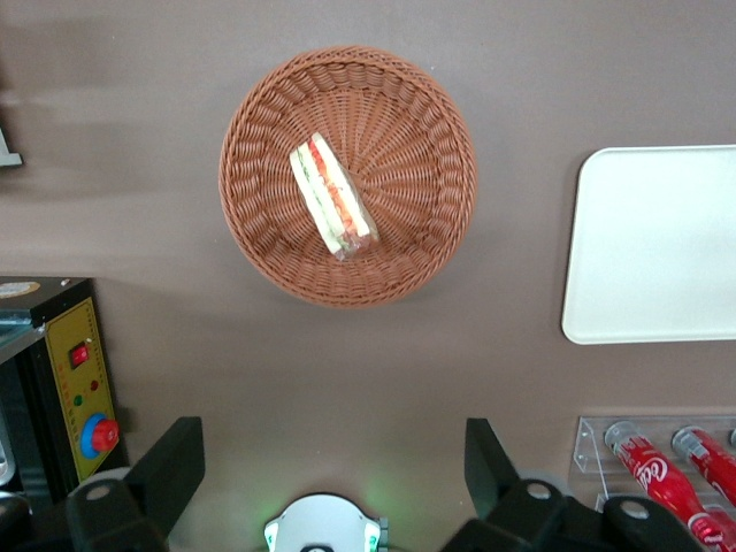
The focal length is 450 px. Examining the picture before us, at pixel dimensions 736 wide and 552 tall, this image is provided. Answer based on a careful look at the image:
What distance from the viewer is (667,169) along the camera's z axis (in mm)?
558

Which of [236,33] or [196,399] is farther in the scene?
[196,399]

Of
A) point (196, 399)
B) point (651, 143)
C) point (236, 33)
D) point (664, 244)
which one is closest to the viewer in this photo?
point (236, 33)

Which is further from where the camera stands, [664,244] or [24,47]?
[664,244]

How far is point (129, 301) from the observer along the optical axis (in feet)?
1.998

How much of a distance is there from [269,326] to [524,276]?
0.358 metres

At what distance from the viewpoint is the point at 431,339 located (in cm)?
63.3

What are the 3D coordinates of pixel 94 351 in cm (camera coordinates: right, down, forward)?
(-37.6, 9.4, 60.3)

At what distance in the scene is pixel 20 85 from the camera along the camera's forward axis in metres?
0.521

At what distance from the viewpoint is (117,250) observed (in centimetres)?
58.5

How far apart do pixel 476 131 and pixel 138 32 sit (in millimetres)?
408

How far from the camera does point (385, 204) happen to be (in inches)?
21.79

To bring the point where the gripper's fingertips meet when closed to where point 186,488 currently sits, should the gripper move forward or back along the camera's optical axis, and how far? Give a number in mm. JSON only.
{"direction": "back", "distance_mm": 28}

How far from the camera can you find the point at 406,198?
551 millimetres

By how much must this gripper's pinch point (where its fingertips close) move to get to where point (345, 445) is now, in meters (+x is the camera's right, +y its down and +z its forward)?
(-0.028, 0.201, 0.527)

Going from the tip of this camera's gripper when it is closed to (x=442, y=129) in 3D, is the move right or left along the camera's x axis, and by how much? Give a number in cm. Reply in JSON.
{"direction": "right", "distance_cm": 9.2}

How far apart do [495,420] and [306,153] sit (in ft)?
1.562

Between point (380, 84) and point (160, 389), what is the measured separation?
0.520 m

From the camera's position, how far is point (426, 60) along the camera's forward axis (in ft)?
1.695

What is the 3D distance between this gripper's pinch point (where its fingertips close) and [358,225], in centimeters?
31.0

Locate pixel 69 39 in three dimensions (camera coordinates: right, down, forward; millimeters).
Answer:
(-344, -276, 506)

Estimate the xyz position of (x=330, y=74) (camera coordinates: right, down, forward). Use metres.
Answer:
(-0.045, -0.228, 0.487)

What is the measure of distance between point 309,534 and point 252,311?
0.336 metres

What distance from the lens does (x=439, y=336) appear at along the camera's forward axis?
24.86 inches

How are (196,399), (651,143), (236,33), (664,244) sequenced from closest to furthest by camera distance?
(236,33)
(651,143)
(664,244)
(196,399)

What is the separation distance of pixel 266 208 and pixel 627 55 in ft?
1.527

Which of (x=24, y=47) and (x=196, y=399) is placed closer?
(x=24, y=47)
